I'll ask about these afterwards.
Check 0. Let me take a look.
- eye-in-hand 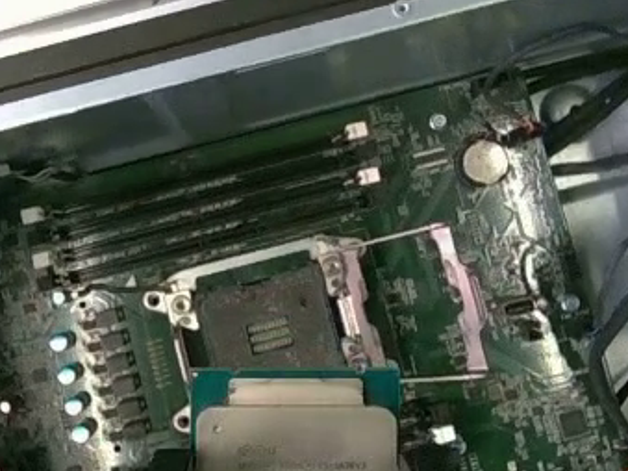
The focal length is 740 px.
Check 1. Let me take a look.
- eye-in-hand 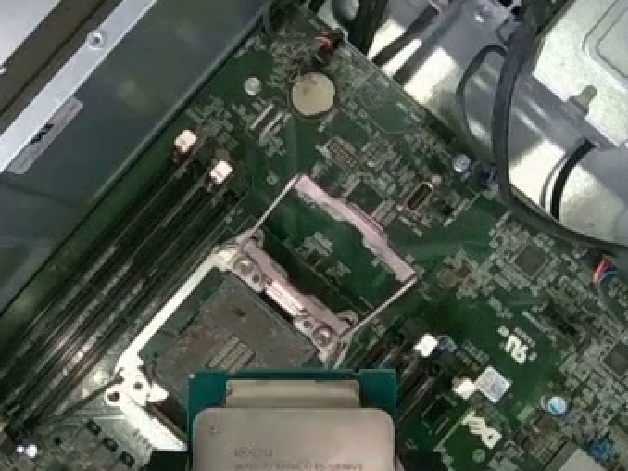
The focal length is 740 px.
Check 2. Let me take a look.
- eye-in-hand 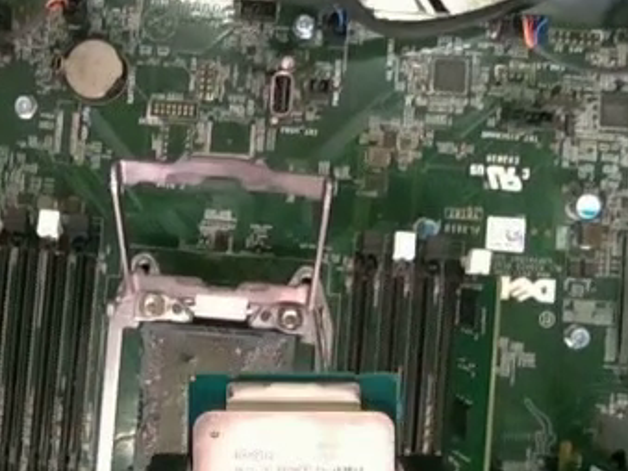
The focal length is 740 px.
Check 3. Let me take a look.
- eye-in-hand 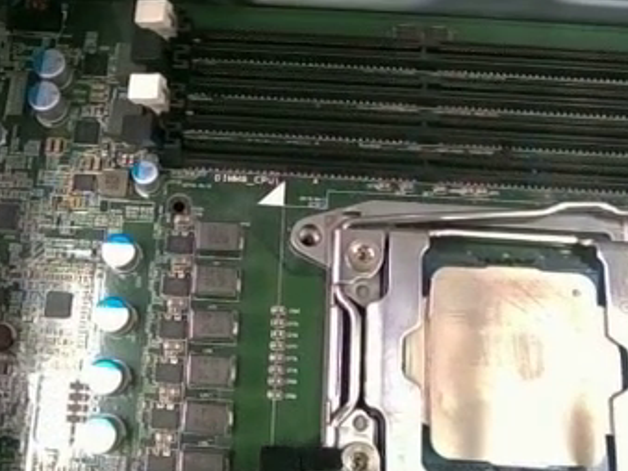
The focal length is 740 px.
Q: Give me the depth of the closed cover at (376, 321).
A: 6.7 inches
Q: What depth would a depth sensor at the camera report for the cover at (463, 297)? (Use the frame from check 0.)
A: 13.3 inches
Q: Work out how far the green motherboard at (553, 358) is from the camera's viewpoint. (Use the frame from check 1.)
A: 13.3 inches
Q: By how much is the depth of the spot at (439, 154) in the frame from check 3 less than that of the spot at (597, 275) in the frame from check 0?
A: 6.8 inches
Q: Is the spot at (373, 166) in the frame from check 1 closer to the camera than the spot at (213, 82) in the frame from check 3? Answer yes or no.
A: No
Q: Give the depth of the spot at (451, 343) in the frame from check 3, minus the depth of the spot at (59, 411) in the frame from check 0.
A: -6.2 inches
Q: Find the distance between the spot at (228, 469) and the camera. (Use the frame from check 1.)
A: 6.1 inches
